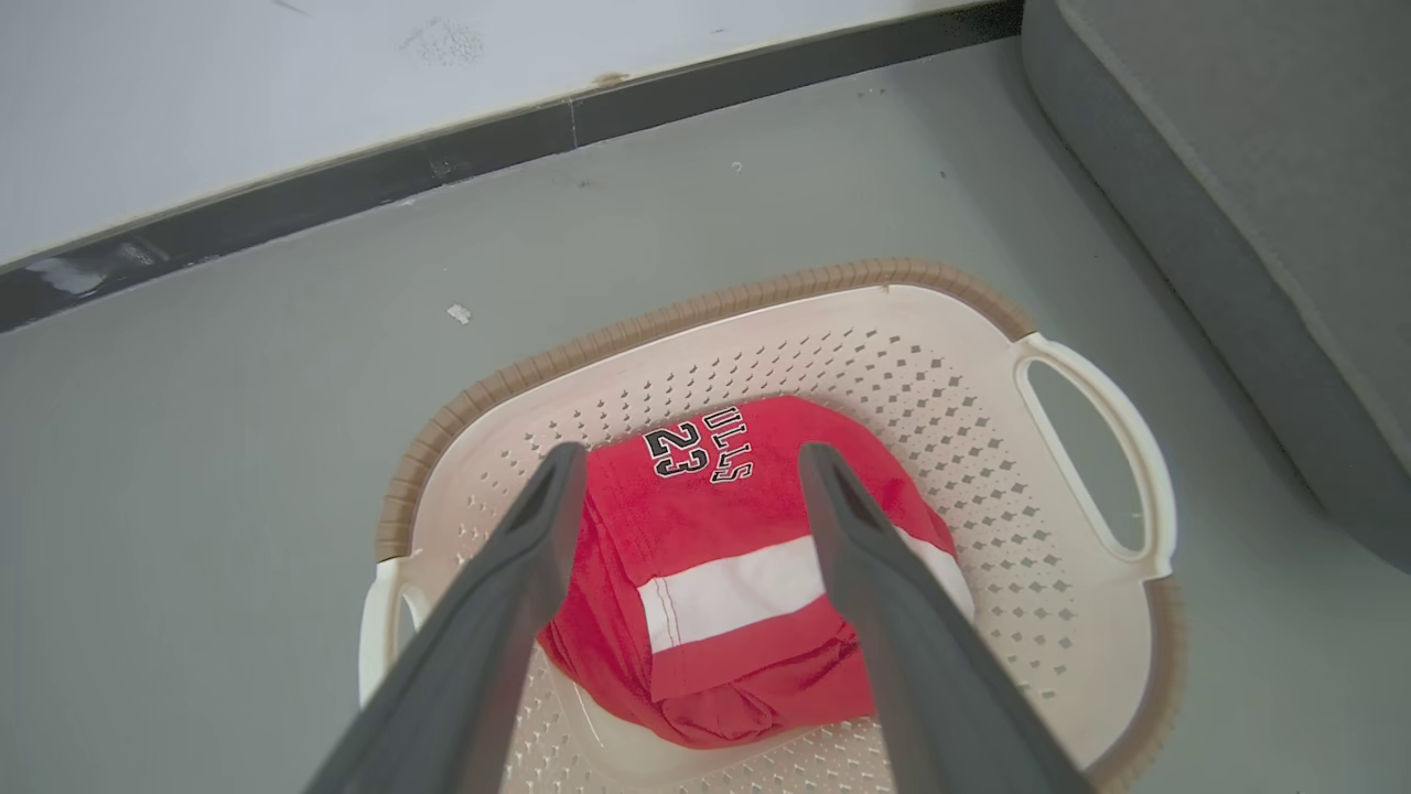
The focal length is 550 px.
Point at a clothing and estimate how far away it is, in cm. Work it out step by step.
Position in the image: (707, 517)
Edges: (703, 413), (783, 731)
Apparent span = sqrt((783 - 703)^2 + (731 - 413)^2) = 328 px
Real span ≈ 17.2 cm
Depth = focal length * real span / apparent span = 550 * 17.2 / 328 = 28.8 cm
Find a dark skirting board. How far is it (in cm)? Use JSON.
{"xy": [496, 143], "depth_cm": 40.2}
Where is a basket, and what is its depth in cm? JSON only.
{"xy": [992, 442], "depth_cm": 27.5}
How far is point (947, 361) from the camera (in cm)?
27.5
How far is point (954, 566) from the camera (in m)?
0.299
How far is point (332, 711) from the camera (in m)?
0.294
